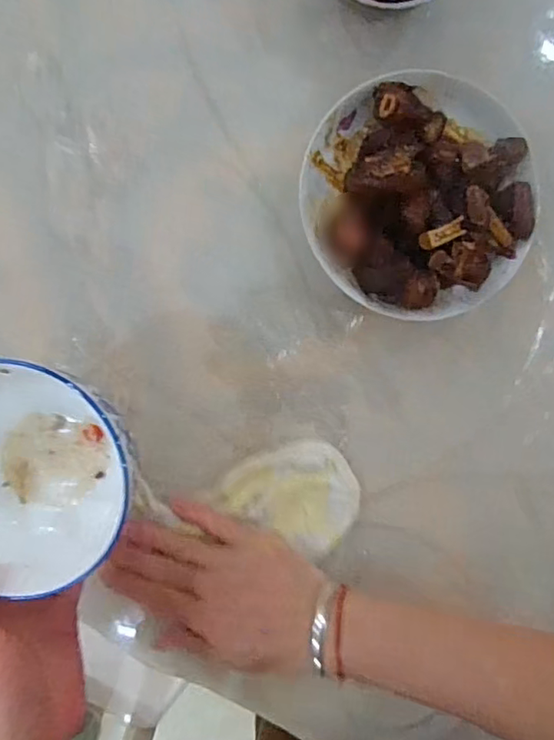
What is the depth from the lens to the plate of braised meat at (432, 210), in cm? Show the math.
Edges: (417, 71), (417, 321)
Physical size across the line of sight: about 17.4 cm
Size in the image = 321 - 71 = 250 px
Focal length: about 560 px
Distance from the camera = focal length * physical size / size in the image = 560 * 17.4 / 250 = 39.0 cm
